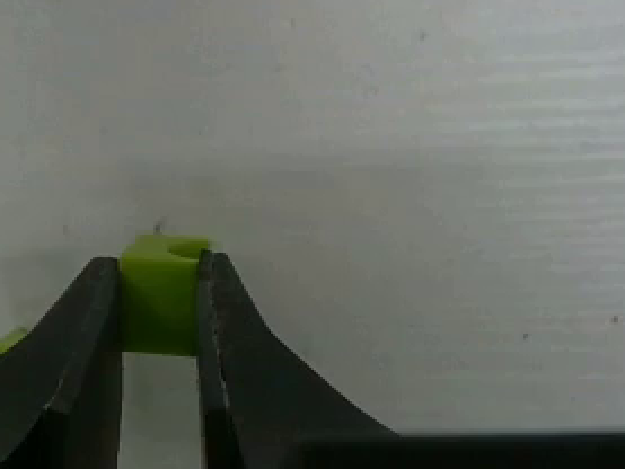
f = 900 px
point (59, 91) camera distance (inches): 6
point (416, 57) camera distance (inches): 6
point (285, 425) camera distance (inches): 3
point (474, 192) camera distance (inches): 6
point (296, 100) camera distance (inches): 6
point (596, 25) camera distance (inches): 6
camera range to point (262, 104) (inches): 6
